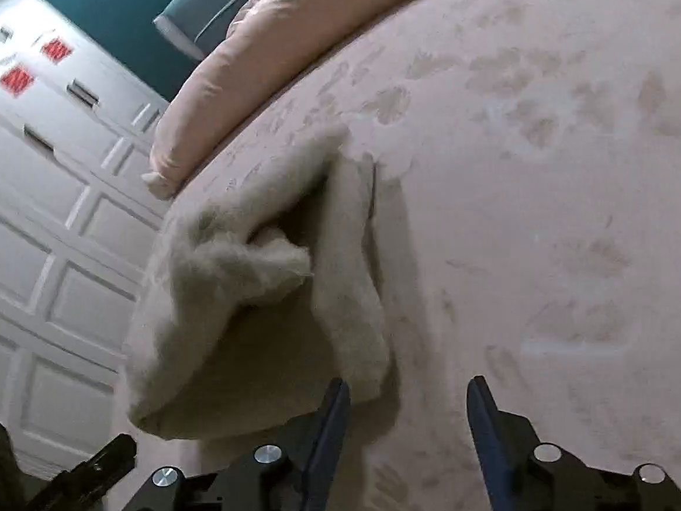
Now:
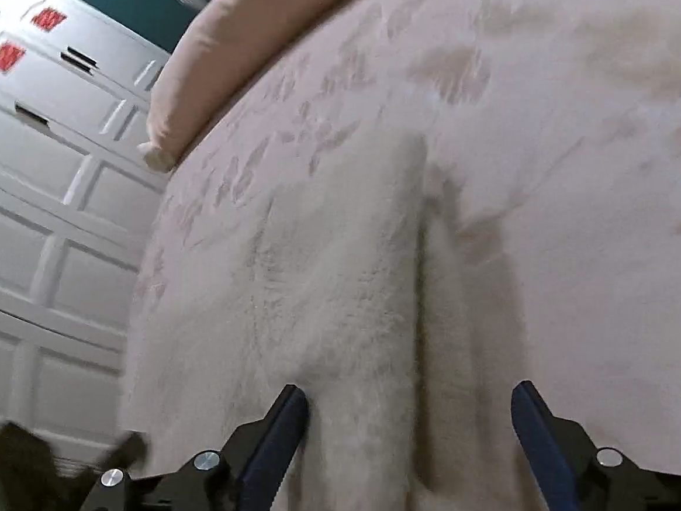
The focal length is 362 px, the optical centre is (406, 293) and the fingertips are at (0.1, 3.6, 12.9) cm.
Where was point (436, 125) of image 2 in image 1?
[375, 139]
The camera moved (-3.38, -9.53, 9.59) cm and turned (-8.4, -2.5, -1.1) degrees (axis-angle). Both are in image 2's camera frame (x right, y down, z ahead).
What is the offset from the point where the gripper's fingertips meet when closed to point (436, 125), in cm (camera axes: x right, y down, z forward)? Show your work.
Match in image 1: (375, 139)
Lens distortion: too large to triangulate
Estimated depth ≈ 22.4 cm
Right of the camera ≈ 2.0 cm
Down from the camera ≈ -11.2 cm
From the fingertips = (right, down, depth) − fingertips = (2.0, -11.2, 22.4) − (0.1, 3.6, 12.9) = (1.9, -14.8, 9.5) cm
Is that point where the fingertips would close? no
